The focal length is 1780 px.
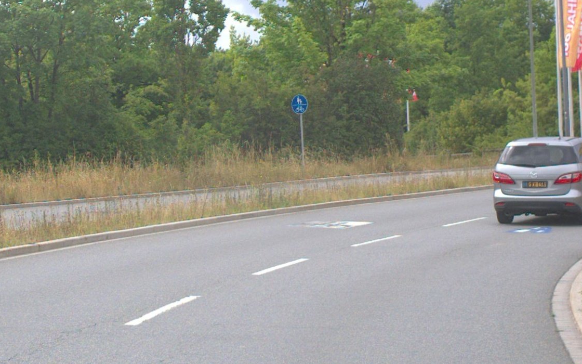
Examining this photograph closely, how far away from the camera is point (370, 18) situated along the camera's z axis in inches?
2614

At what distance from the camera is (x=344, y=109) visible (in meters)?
62.0

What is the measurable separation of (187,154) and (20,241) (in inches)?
1242

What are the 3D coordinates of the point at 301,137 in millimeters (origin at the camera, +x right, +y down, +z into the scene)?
(336, -1464, 59346)

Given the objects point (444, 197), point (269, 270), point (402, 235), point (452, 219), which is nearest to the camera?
point (269, 270)

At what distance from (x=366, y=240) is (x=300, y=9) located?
37.5 m

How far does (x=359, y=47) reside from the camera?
64412 millimetres

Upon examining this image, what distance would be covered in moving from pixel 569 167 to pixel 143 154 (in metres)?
25.0

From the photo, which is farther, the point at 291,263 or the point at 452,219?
the point at 452,219

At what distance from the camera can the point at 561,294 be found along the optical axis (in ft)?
62.5

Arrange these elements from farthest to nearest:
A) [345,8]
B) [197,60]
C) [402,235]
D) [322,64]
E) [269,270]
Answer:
[345,8] → [322,64] → [197,60] → [402,235] → [269,270]

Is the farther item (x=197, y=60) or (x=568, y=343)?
(x=197, y=60)

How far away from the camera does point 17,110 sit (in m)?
53.9

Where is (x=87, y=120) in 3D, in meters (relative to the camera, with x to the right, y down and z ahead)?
(-6.14, -1.85, 53.46)

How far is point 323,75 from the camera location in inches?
2161

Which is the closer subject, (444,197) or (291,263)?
(291,263)

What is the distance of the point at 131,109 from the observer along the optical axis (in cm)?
5871

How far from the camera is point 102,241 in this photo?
2644cm

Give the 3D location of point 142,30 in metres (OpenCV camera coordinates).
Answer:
(-4.99, -5.05, 59.78)

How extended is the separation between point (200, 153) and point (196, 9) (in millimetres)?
3982

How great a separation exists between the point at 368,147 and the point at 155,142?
940 cm

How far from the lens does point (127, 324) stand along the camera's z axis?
15.6 meters

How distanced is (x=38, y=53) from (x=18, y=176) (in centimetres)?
1000
